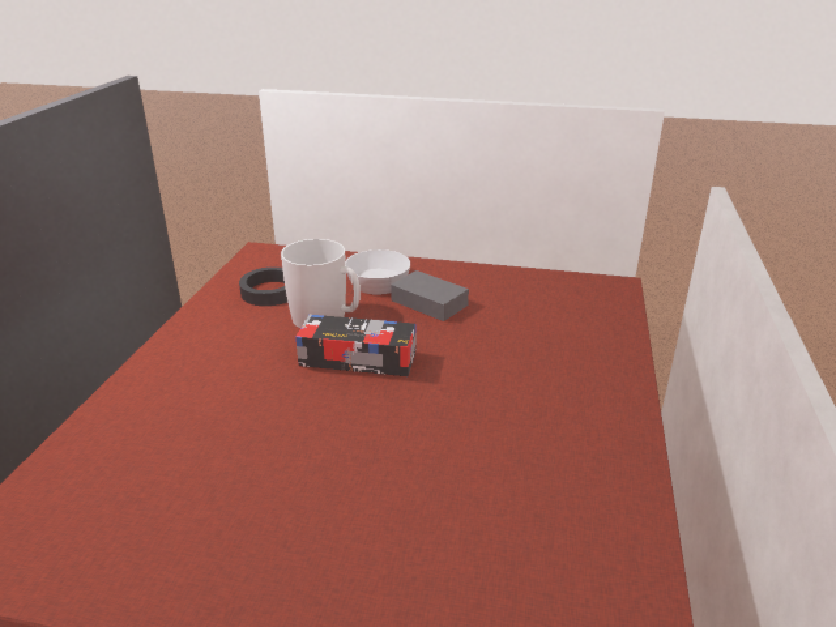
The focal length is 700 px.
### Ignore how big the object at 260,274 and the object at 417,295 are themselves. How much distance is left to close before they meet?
About 16.2cm.

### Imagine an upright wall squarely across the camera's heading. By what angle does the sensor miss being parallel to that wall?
About 30°.

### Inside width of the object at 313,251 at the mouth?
About 9.3cm.

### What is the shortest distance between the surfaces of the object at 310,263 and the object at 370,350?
About 3.0cm.

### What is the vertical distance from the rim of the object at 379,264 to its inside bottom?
About 3.3cm.

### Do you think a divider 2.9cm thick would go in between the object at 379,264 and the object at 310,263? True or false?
True.

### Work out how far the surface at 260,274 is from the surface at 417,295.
About 29.1cm.

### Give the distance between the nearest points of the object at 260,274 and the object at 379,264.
About 8.2cm.

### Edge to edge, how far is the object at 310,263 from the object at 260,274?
About 3.3cm.

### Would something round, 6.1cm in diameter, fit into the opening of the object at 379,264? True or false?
True.

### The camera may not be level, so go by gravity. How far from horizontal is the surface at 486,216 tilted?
About 90°.

